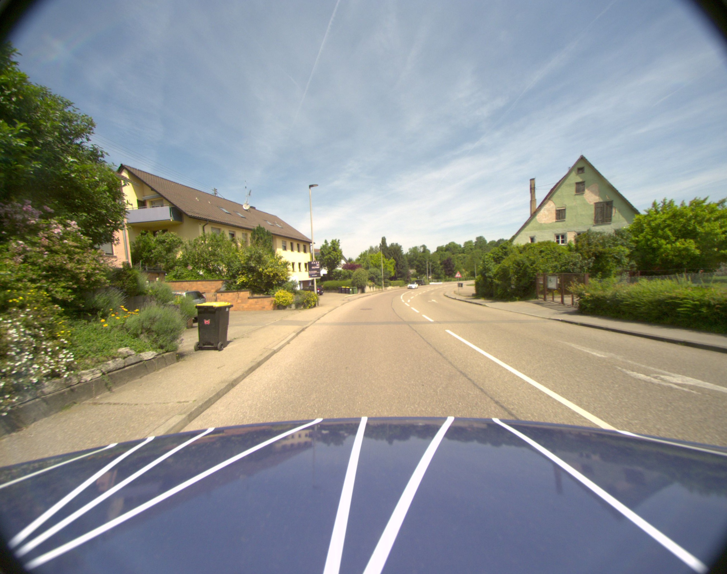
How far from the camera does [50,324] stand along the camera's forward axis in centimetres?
362

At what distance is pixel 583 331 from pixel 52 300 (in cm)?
1272

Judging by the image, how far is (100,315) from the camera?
4.74 metres

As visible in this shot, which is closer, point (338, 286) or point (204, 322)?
point (204, 322)

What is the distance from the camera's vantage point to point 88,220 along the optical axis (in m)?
5.63

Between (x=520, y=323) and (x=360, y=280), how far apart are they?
2898 cm

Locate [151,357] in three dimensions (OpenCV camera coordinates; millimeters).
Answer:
(-3776, 1190, 4516)

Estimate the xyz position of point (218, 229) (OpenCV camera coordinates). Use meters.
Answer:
(-13.53, -5.51, 23.51)

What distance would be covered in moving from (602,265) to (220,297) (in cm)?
2581

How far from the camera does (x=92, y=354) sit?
12.7 ft

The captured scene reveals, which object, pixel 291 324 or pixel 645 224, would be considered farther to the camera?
pixel 645 224

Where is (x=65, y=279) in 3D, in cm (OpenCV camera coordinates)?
(-484, -17, 412)

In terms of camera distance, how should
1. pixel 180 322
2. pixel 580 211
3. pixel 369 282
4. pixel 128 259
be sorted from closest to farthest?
pixel 180 322
pixel 128 259
pixel 580 211
pixel 369 282

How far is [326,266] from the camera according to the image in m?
41.3

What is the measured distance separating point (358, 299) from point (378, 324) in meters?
16.9

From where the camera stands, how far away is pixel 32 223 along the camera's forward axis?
4.17 metres

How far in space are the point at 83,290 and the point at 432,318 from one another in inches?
448

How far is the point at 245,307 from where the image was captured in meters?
16.2

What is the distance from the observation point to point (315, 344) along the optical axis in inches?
292

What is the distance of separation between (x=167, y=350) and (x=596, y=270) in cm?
2273

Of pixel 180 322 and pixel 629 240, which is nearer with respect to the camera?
pixel 180 322

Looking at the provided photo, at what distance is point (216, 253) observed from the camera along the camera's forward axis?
17.5m

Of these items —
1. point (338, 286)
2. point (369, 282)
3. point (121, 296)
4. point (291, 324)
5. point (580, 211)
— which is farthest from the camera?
point (369, 282)
